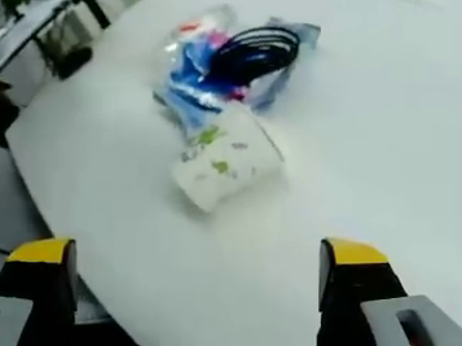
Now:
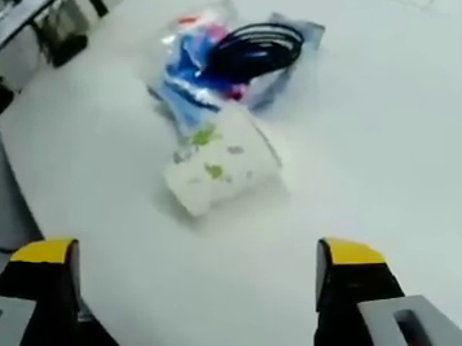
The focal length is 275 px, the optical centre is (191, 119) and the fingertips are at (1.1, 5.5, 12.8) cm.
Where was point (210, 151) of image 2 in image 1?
[215, 148]
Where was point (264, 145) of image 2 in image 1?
[267, 142]
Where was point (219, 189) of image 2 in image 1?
[226, 184]
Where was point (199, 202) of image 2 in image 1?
[208, 197]
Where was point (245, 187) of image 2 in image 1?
[250, 181]
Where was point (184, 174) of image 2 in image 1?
[192, 171]
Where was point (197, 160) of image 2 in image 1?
[203, 157]
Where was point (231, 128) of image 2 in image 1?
[234, 127]
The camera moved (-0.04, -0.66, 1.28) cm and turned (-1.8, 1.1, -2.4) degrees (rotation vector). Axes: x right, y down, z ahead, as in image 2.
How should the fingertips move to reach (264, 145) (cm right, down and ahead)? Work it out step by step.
In image 1: (267, 142)
Lens distortion: small
Without the rotation = (267, 142) rotated by (1.8, -1.1, 2.4) degrees = (260, 136)
Shift in y = 136 - 145 = -9 px, too small to triangulate
Depth: about 19.6 cm
Right of the camera: about 5.4 cm
Down from the camera: about 2.0 cm
Offset = (right, down, depth) - fingertips = (5.4, 2.0, 19.6) - (1.1, 5.5, 12.8) = (4.3, -3.5, 6.8) cm
Between the fingers? no
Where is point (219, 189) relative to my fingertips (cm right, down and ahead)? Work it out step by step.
In image 1: (226, 184)
Lens distortion: small
Without the rotation = (226, 184) rotated by (1.8, -1.1, 2.4) degrees = (218, 176)
Shift in y = 176 - 189 = -13 px
Pixels from centre = 176 - 119 = 57 px
Depth = (focal length * move down - pixels from centre * move ahead) / shift = (275 * (-0.66) - 57 * 1.28) / (-13) = (-181.5 - 72.96) / (-13) = -254.46 / (-13) = 19.6 cm
Right of the camera: about 2.0 cm
Down from the camera: about 5.2 cm
Offset = (right, down, depth) - fingertips = (2.0, 5.2, 19.6) - (1.1, 5.5, 12.8) = (0.9, -0.3, 6.8) cm
Between the fingers? no
